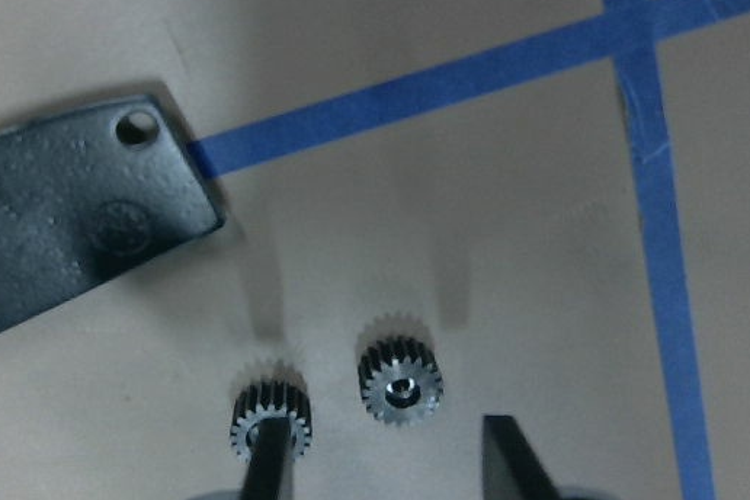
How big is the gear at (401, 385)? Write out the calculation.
Real size ≈ 2.4 cm
Edges: (401, 337), (401, 423)
Size in pixels = 423 − 337 = 86 px
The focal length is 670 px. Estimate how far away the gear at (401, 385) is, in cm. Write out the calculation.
Depth = focal length × real size / size in pixels = 670 × 2.4 / 86 = 18.7 cm
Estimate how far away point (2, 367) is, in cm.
17.8
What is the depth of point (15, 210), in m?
0.151
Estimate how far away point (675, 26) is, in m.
0.158
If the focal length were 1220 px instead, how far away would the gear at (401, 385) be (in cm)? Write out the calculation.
Depth = focal length × real size / size in pixels = 1220 × 2.4 / 86 = 34.0 cm
